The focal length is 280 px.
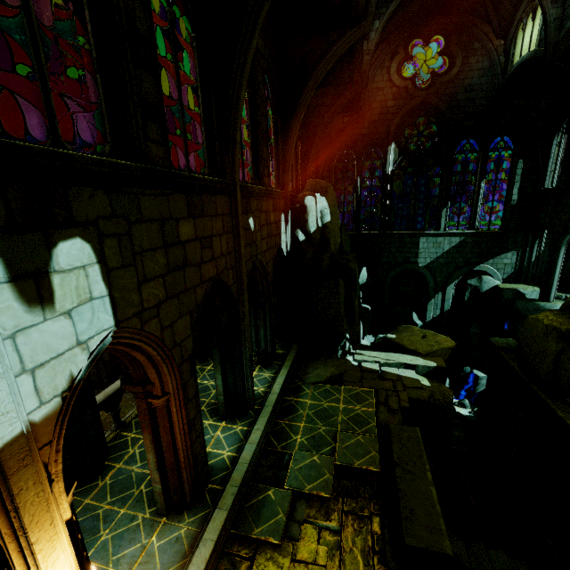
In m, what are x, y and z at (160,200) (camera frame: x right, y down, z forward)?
(-2.13, -1.44, 4.88)

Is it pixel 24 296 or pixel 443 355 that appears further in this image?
pixel 443 355

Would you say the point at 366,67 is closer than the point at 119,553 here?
No

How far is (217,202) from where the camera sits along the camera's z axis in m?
6.86

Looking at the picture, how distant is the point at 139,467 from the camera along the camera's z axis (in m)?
7.39

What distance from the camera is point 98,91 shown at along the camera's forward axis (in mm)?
4008

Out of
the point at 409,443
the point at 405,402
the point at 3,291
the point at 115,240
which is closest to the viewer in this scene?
the point at 3,291

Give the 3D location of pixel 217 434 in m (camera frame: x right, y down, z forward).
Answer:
(-1.98, 4.39, 8.39)

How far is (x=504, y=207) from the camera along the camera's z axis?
837 inches

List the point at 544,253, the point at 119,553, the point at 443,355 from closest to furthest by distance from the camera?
the point at 119,553 < the point at 443,355 < the point at 544,253

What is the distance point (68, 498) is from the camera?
356 cm

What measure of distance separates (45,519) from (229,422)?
6.09 metres

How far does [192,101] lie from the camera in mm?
7055

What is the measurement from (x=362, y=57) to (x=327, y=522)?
19.3 m

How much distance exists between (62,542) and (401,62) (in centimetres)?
2757

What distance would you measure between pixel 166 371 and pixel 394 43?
1006 inches

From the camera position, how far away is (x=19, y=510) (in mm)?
2807

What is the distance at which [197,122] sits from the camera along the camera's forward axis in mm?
6754

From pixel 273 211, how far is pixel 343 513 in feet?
31.8

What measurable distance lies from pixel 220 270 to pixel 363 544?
6721 mm

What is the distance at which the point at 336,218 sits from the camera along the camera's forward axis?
48.3ft

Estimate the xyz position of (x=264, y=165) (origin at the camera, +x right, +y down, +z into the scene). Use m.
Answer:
(-0.71, -4.23, 10.05)

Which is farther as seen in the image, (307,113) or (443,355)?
(307,113)
